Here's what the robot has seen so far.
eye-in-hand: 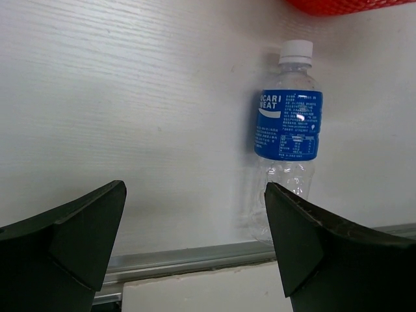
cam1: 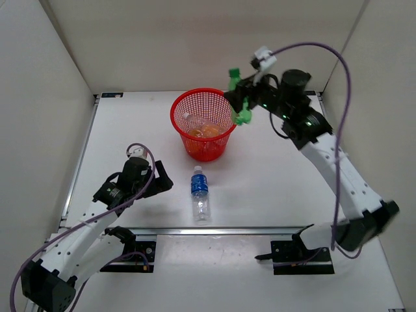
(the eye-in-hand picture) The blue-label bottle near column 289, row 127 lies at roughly 24 cm from the camera.
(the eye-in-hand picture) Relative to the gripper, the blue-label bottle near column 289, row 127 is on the right.
